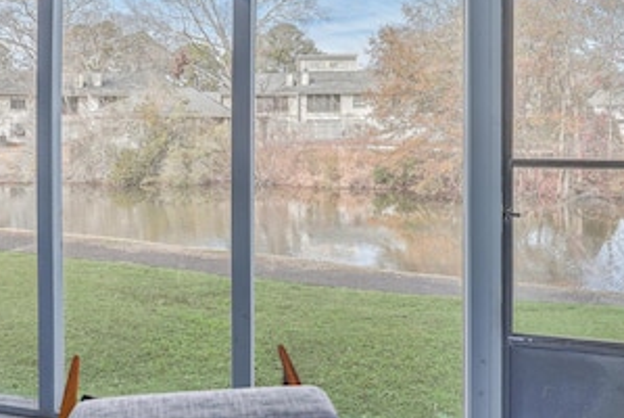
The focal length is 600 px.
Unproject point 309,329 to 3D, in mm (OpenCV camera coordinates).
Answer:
(-30, 745, 4025)

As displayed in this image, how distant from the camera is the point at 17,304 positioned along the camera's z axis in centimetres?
422

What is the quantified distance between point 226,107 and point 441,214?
136cm

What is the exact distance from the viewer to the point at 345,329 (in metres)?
4.00

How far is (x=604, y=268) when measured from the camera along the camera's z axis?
8.39ft

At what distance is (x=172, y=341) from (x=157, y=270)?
0.49 meters

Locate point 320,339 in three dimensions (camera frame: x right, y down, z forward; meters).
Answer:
(0.04, 0.81, 4.02)

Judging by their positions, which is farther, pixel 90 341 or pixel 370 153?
pixel 90 341

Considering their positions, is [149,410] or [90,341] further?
[90,341]

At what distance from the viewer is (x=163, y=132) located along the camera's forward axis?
3.73 m

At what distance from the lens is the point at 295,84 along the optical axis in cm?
348

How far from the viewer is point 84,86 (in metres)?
3.72

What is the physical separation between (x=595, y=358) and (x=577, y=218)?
553 mm

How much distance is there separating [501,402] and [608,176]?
100 centimetres

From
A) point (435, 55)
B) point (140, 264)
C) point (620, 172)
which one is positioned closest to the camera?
point (620, 172)

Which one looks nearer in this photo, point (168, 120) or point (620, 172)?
point (620, 172)

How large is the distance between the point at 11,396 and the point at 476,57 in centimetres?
286

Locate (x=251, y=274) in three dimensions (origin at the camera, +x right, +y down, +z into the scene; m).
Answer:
(-0.29, 0.28, 2.80)

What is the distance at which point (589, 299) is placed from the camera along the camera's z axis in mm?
2578

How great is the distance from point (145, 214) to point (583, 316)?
8.39 feet

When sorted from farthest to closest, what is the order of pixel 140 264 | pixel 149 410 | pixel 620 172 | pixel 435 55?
1. pixel 140 264
2. pixel 435 55
3. pixel 620 172
4. pixel 149 410

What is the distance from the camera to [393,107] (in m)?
3.45

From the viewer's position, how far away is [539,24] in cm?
244
